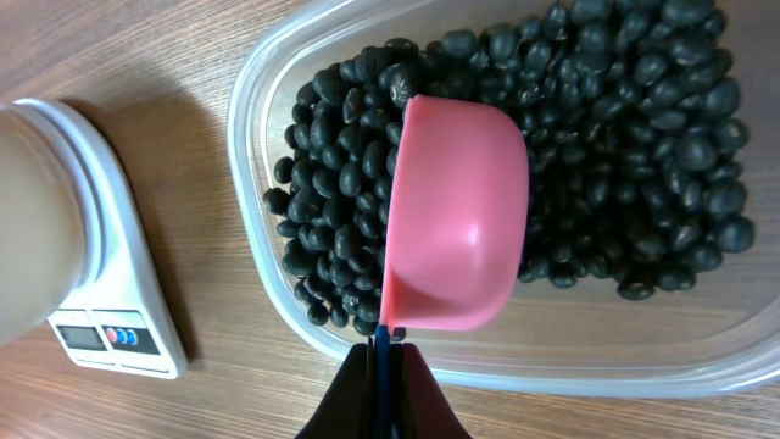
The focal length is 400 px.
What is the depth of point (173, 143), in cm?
25.4
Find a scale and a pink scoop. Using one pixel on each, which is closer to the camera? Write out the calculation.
Scale: at (112, 323), depth ≈ 30.3 cm
Pink scoop: at (458, 201), depth ≈ 9.4 cm
Comparison: 9.4 < 30.3
Closer: pink scoop
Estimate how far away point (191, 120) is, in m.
0.241
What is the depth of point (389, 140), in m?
0.132
